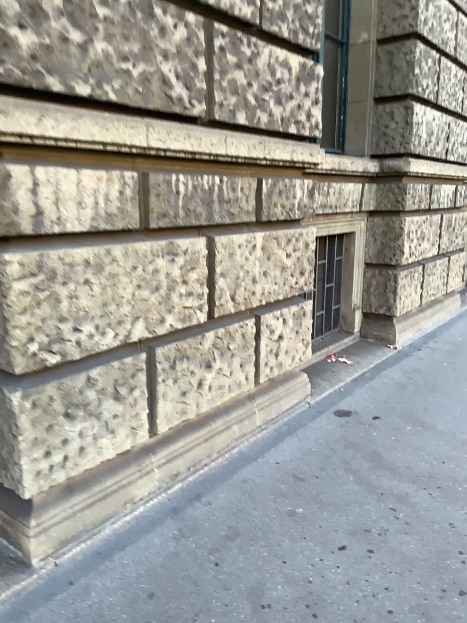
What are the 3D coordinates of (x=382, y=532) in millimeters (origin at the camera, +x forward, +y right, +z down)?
(2320, 675, 1032)

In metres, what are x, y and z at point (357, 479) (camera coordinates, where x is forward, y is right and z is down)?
(2.74, 0.67, 0.93)

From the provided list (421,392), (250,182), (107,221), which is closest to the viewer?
(107,221)

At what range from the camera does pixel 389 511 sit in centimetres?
248

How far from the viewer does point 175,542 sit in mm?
2223

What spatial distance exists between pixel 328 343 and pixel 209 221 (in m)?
2.43

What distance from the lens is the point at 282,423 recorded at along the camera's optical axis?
11.0ft

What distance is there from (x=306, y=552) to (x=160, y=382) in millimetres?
1014

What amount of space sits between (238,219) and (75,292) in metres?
1.13

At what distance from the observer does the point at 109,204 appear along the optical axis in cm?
213

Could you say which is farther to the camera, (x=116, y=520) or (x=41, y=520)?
(x=116, y=520)

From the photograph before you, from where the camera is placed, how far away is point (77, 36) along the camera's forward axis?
6.25 ft

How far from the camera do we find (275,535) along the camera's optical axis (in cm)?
229

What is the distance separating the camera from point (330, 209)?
4.02m

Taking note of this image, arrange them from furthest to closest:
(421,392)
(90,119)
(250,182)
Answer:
1. (421,392)
2. (250,182)
3. (90,119)

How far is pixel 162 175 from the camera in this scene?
238cm

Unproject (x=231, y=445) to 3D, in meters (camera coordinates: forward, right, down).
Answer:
(3.03, -0.01, 0.83)

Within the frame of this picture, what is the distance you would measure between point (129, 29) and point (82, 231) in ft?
2.76

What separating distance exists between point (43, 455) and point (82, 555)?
1.52 ft

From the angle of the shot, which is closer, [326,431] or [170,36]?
[170,36]

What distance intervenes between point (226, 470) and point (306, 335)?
1.15 m

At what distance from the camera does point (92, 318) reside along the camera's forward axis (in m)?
2.14
